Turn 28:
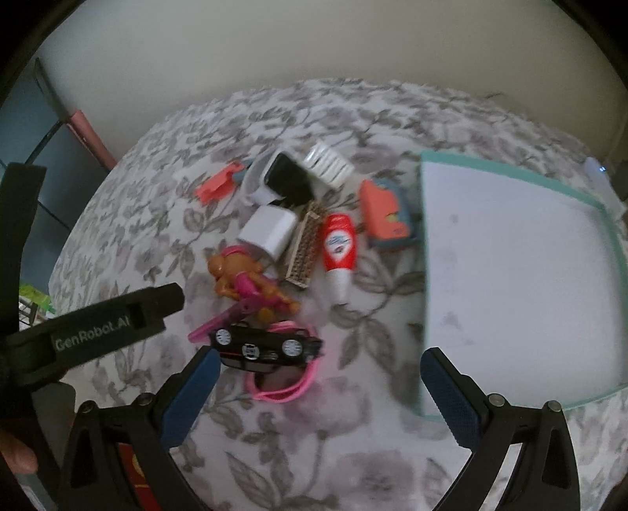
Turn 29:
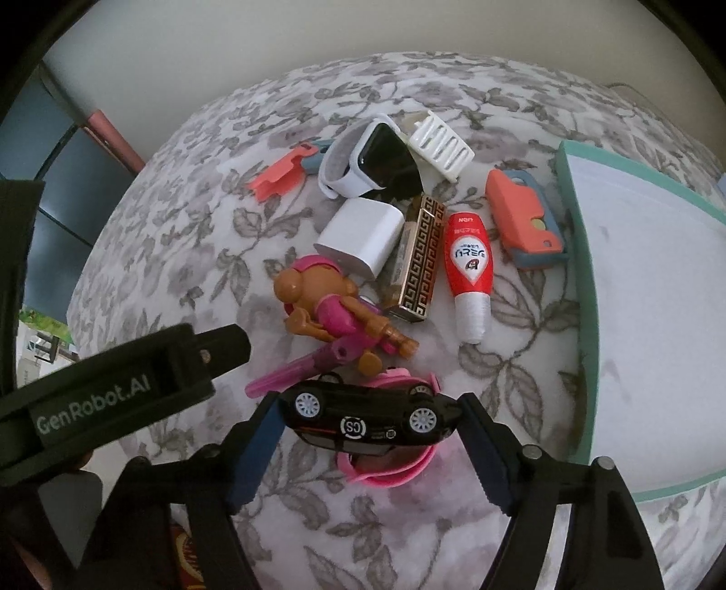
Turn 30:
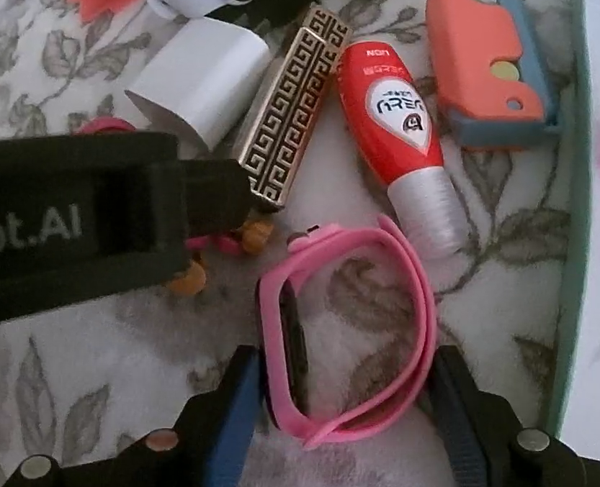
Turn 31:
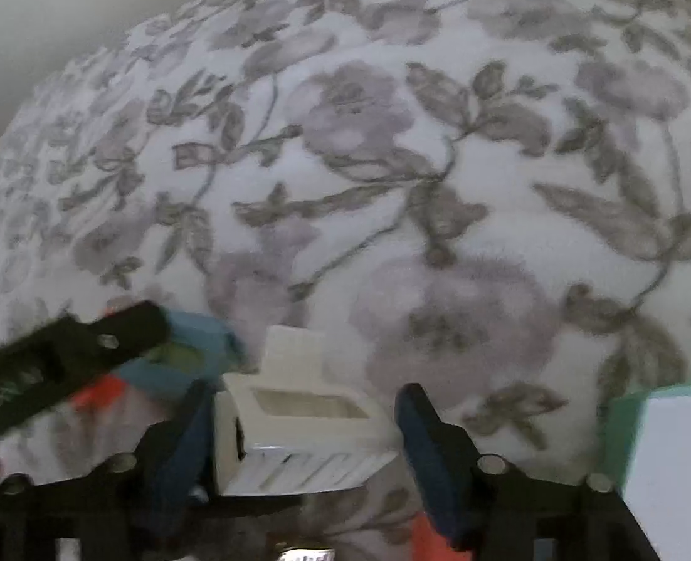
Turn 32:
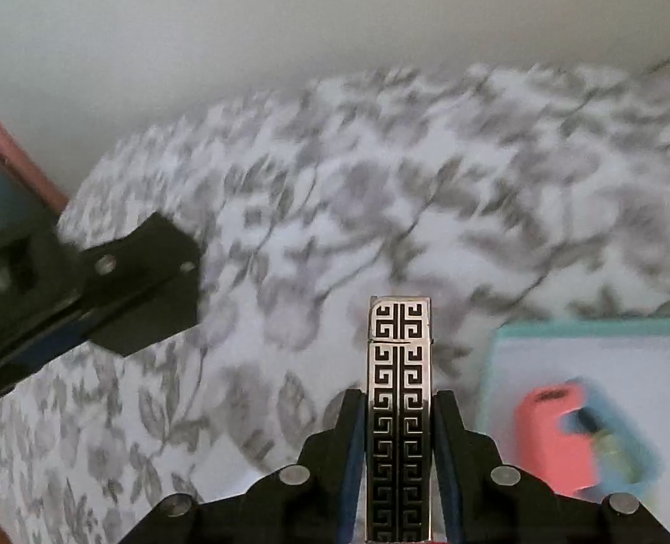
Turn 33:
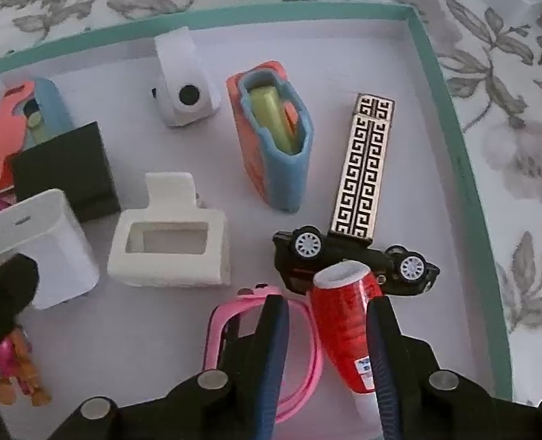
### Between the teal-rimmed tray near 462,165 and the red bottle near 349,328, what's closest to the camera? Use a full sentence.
Of the teal-rimmed tray near 462,165 and the red bottle near 349,328, the camera is closer to the red bottle.

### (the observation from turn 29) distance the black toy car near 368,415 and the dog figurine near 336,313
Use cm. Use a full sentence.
The estimated distance from the dog figurine near 336,313 to the black toy car near 368,415 is 5.2 centimetres.

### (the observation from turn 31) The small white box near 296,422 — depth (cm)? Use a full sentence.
Relative to the camera, the small white box near 296,422 sits at a depth of 9.8 centimetres.

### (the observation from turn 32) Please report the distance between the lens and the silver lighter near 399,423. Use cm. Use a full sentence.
The range from the camera to the silver lighter near 399,423 is 10.6 centimetres.

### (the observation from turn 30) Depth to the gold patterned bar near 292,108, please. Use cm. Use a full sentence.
The depth of the gold patterned bar near 292,108 is 14.4 centimetres.

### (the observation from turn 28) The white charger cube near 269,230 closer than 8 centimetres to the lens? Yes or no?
no

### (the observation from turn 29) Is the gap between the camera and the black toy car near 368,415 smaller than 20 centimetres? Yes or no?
yes

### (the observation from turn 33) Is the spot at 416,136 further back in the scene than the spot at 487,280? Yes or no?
yes

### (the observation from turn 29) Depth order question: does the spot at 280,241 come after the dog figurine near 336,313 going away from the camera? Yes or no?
yes

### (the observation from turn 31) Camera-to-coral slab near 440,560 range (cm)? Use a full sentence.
The coral slab near 440,560 is at a depth of 9.1 centimetres.

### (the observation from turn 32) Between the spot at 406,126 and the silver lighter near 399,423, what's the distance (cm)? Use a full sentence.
The segment joining the spot at 406,126 and the silver lighter near 399,423 has a length of 30.0 centimetres.

